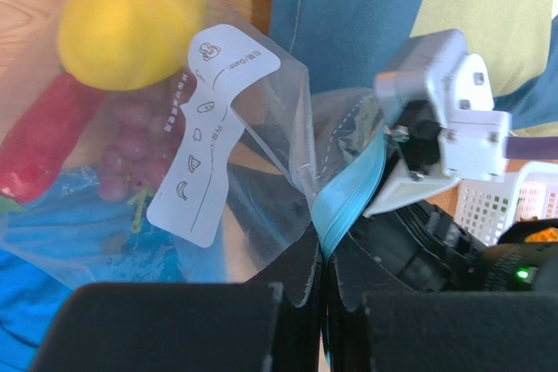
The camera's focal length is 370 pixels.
What's the distance to the red chili from the camera position (mm)? A rough figure will do.

232 mm

What's the distance to the lemon from the camera position (mm)? A rough figure will do.

231 mm

From end to end, how long is the red chili (mm)? A rough figure will do.

86 mm

